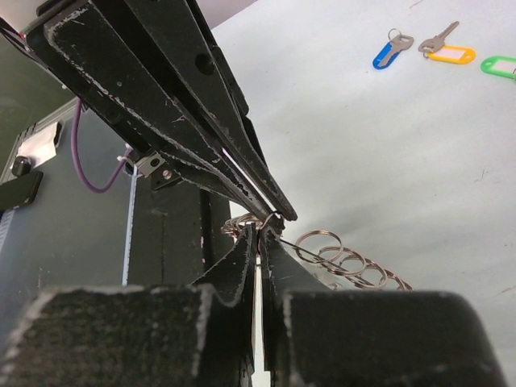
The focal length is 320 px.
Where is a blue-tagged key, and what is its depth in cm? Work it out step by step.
Location: (400, 43)
Endpoints: (374, 67), (408, 36)
Apparent span = √((408 − 374)² + (67 − 36)²) = 46 px
Physical span ≈ 5.8 cm
Distance = focal length × physical span ÷ apparent span = 320 × 5.8 ÷ 46 = 40.3 cm
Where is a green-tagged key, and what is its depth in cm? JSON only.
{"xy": [502, 66], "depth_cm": 31.5}
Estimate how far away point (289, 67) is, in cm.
47.0
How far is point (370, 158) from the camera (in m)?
0.337
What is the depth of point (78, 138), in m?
0.684
